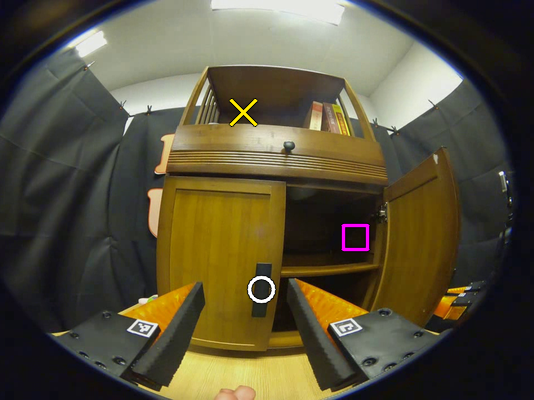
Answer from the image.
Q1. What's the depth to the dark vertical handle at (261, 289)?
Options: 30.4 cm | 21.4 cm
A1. 30.4 cm

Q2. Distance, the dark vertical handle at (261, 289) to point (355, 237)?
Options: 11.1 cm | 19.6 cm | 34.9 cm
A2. 34.9 cm

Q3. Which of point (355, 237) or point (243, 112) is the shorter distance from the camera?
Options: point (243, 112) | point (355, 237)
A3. point (355, 237)

